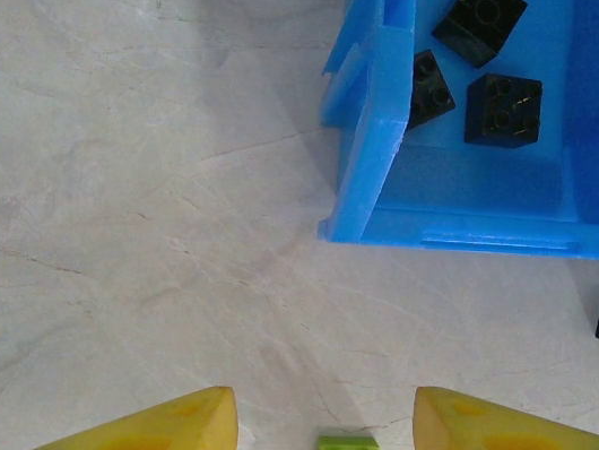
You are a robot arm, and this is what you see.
If you covered the half of the photo that doesn't show the part of the blue tray at pixel column 597, row 190, which half would stay visible, right or left?
Answer: Right.
Sliding the blue tray at pixel column 597, row 190 straight sideways out of the frame, which way is the longer trip, right or left?
Answer: Left.
If I flick the small black cube-like plastic brick at pixel column 482, row 18 sideways toward whichever left-or-right border of the image is closest, does it go left or right?
Answer: Right.
